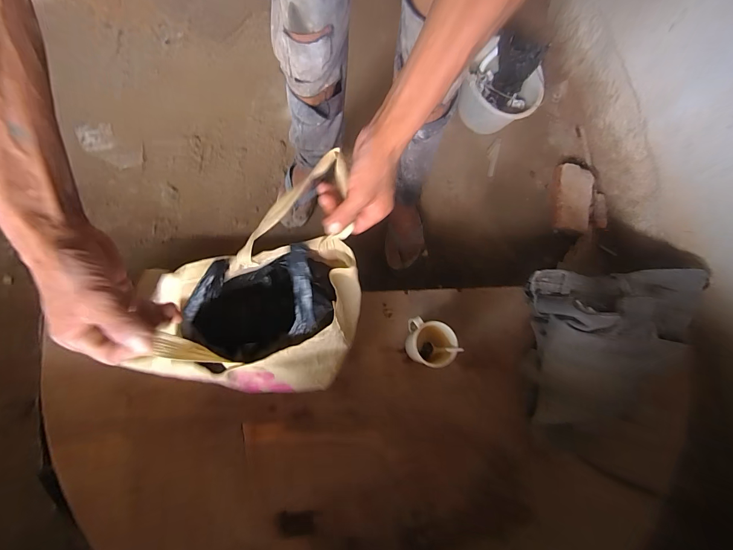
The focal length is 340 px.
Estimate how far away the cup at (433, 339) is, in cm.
70.3
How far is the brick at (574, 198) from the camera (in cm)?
105.1
